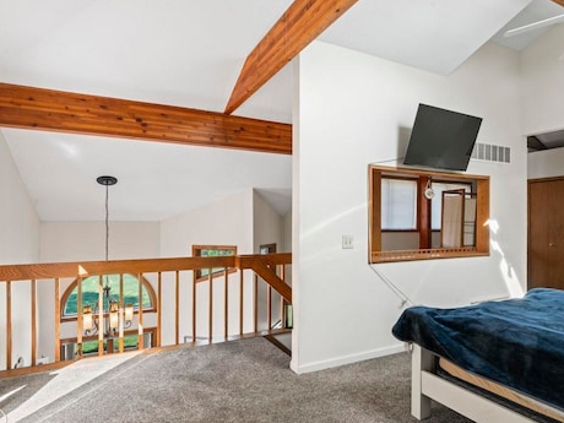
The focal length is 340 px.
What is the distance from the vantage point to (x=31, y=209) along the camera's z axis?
4677mm

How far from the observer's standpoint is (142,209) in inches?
221

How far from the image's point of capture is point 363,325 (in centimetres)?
297

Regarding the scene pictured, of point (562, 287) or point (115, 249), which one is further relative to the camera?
point (115, 249)

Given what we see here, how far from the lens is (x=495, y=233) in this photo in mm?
3874

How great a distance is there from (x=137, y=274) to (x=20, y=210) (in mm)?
2010

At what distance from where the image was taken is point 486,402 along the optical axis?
166 cm

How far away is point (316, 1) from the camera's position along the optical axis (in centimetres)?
229

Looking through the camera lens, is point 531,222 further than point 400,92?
Yes

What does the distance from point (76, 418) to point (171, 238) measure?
4641mm

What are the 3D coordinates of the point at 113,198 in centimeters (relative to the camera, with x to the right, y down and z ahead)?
(-248, -19, 499)

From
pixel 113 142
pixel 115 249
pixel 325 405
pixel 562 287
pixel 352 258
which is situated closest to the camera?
pixel 325 405

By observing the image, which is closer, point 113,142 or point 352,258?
point 352,258

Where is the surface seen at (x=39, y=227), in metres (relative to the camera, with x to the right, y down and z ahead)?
(-4.01, 0.27, 5.56)

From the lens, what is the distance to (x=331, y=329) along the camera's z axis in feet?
9.27

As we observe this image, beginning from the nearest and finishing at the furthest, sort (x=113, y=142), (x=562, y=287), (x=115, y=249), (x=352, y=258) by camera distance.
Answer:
(x=352, y=258), (x=113, y=142), (x=562, y=287), (x=115, y=249)

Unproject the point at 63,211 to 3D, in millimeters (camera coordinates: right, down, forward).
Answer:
(-3431, 8, 5280)

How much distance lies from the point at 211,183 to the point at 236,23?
2.53 m

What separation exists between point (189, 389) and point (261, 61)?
2.59 m

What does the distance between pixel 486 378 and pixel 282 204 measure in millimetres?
4360

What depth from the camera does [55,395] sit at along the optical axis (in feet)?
7.30

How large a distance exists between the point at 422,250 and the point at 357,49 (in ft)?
6.49

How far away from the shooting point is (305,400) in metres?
2.22
